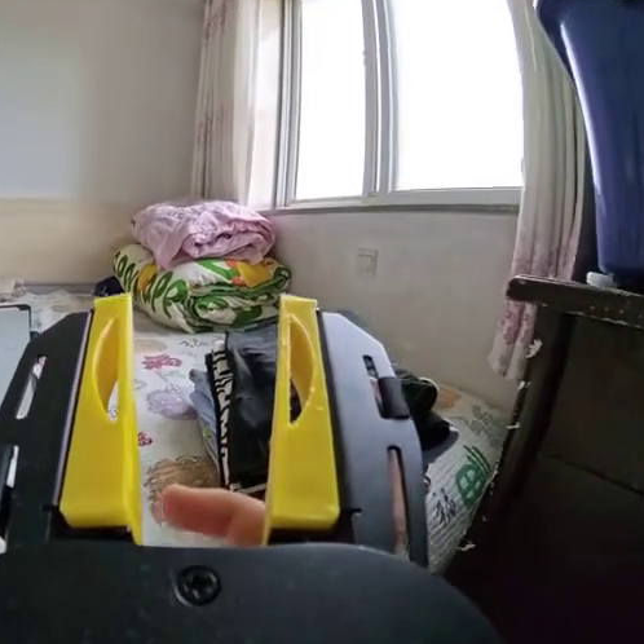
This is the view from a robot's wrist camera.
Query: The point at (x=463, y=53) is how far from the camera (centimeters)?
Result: ~122.9cm
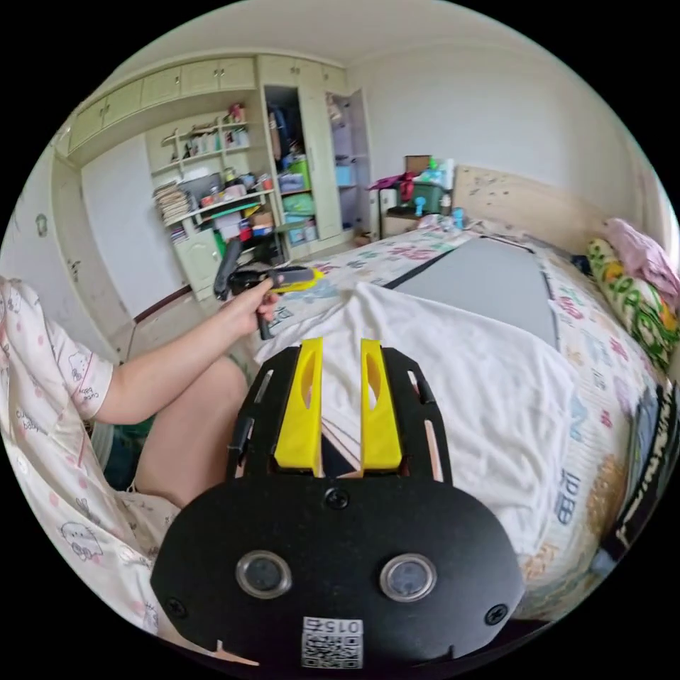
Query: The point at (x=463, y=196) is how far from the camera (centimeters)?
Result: ~154.3cm
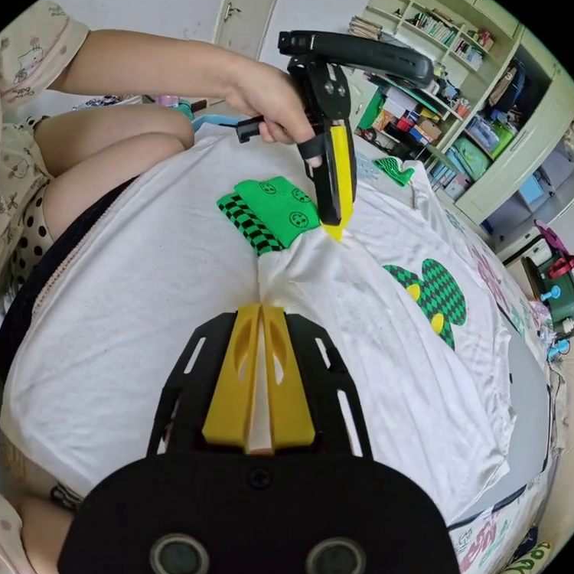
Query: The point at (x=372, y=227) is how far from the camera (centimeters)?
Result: ~33.2cm
